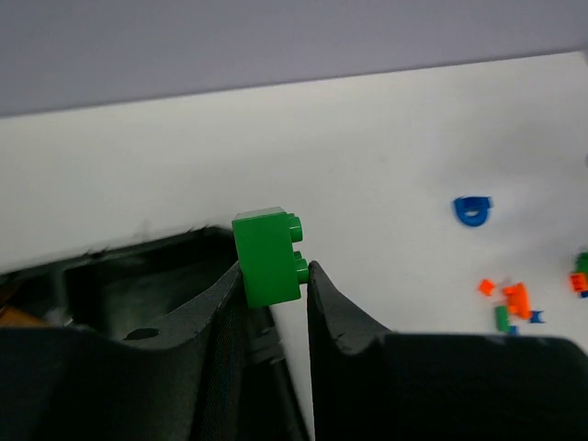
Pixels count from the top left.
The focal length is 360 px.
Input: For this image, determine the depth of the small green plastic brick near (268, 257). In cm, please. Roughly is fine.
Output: around 13 centimetres
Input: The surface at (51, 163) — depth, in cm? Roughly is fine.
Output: around 40 centimetres
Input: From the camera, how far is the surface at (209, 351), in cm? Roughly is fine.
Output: around 7 centimetres
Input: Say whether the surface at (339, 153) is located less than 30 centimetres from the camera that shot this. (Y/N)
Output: N
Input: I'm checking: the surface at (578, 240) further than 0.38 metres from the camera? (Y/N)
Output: Y
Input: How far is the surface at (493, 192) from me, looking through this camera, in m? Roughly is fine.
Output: around 0.53 metres
